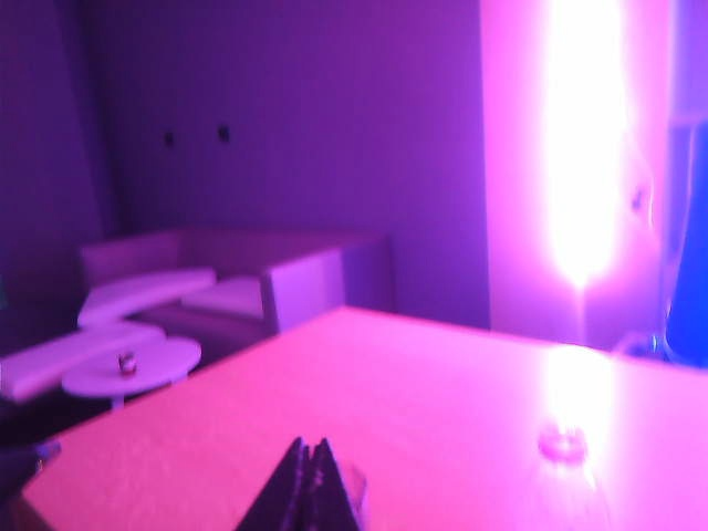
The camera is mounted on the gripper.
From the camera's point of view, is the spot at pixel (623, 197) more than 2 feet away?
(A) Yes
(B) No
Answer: (A)
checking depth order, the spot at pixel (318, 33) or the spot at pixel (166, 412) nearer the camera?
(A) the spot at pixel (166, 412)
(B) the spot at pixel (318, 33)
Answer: (A)
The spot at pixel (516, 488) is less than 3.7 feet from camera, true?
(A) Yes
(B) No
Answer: (A)
